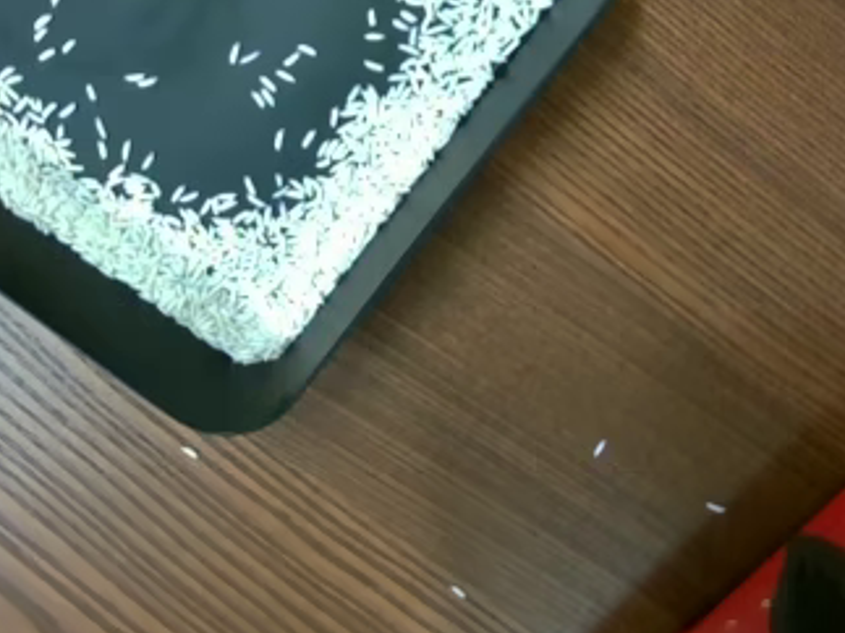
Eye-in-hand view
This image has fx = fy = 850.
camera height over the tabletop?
26.4 cm.
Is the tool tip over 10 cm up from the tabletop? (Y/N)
Y.
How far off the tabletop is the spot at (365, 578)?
0.0 cm.
